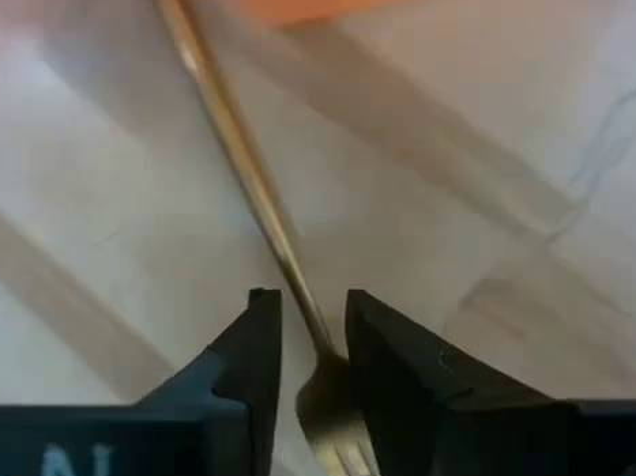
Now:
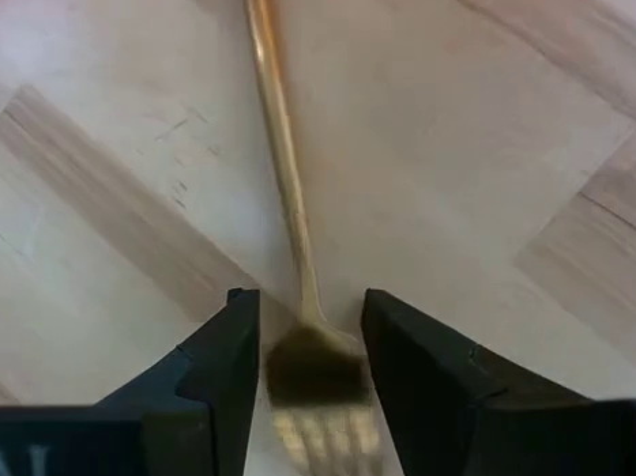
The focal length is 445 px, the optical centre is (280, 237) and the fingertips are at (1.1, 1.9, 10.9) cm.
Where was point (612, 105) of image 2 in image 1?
[493, 222]
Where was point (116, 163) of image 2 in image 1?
[60, 267]
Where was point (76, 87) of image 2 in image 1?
[23, 200]
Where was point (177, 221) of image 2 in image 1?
[114, 318]
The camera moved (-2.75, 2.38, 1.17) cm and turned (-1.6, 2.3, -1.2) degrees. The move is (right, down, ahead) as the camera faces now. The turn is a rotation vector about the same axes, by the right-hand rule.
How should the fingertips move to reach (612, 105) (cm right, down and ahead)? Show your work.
In image 1: (493, 222)
Lens distortion: small
With the camera's turn undone = (493, 222) rotated by (1.6, -2.3, 1.2) degrees = (472, 214)
Parallax in x = 472 - 612 = -140 px
Pixels from centre = 472 - 280 = 192 px
Depth = (focal length * move right - pixels from centre * move ahead) / parallax = (445 * (-2.75) - 192 * 1.17) / (-140) = (-1223.75 - 224.64) / (-140) = -1448.39 / (-140) = 10.3 cm
Right of the camera = (x - centre x) * depth / focal length = (612 - 280) * 10.3 / 445 = 7.7 cm
Down from the camera = (y - centre y) * depth / focal length = (105 - 237) * 10.3 / 445 = -3.1 cm
Offset = (right, down, depth) - fingertips = (7.7, -3.1, 10.3) - (1.1, 1.9, 10.9) = (6.6, -5.0, -0.6) cm
Is that point where the fingertips would close? no
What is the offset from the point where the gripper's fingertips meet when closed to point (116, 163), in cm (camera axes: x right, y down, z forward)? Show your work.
In image 1: (60, 267)
Lens distortion: small
With the camera's turn undone = (60, 267) rotated by (1.6, -2.3, 1.2) degrees = (37, 250)
Parallax in y = 250 - 163 = 87 px
Pixels from centre = 250 - 237 = 13 px
Depth = (focal length * move down - pixels from centre * move ahead) / parallax = (445 * 2.38 - 13 * 1.17) / 87 = (1059.1 - 15.21) / 87 = 1043.89 / 87 = 12.0 cm
Right of the camera = (x - centre x) * depth / focal length = (116 - 280) * 12.0 / 445 = -4.4 cm
Down from the camera = (y - centre y) * depth / focal length = (163 - 237) * 12.0 / 445 = -2.0 cm
Offset = (right, down, depth) - fingertips = (-4.4, -2.0, 12.0) - (1.1, 1.9, 10.9) = (-5.5, -3.9, 1.1) cm
Is that point where the fingertips would close? no
